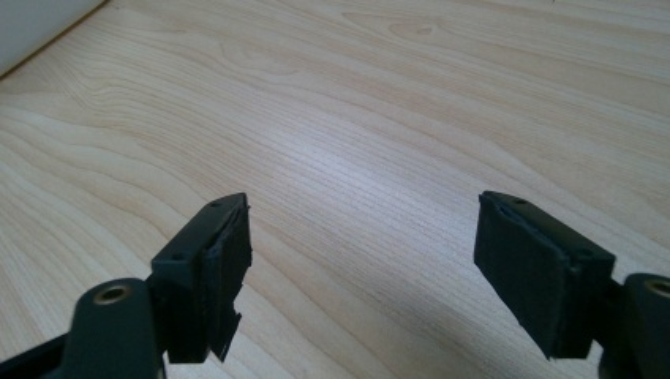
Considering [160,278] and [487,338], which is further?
[487,338]

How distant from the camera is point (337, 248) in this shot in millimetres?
157

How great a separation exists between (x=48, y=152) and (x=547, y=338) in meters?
0.296

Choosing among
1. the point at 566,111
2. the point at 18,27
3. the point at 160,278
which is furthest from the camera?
the point at 18,27

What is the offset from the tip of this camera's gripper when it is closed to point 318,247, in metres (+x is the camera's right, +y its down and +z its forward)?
(-0.016, 0.020, 0.047)

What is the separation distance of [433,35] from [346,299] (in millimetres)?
170

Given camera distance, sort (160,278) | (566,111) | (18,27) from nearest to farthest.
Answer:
(160,278), (566,111), (18,27)

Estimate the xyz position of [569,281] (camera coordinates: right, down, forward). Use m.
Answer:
(0.044, 0.018, 0.064)

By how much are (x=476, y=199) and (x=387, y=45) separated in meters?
0.120

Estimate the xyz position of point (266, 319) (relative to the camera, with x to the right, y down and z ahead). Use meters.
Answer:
(-0.029, 0.056, 0.147)

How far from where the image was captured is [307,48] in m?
0.234

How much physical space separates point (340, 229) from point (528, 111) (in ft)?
0.372

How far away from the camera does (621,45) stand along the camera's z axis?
183 mm

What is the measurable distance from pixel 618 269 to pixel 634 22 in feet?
0.484

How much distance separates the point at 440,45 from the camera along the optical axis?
0.210 metres

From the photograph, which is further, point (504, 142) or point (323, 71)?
point (323, 71)

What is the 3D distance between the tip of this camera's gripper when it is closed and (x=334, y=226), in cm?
5.2

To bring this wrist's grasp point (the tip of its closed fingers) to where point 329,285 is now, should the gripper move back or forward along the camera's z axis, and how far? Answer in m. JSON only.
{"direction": "forward", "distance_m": 0.037}

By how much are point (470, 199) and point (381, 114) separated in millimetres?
68

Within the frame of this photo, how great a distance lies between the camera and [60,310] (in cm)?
16.9

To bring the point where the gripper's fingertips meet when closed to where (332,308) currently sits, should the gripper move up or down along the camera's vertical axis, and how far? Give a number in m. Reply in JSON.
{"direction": "down", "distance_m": 0.044}

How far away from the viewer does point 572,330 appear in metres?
0.067

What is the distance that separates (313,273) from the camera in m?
0.153

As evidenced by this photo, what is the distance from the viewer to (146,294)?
0.063 m

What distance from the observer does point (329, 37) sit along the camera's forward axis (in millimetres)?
235

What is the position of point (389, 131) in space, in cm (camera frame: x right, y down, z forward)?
(3.0, -3.1, 18.5)

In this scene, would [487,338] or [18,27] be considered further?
[18,27]
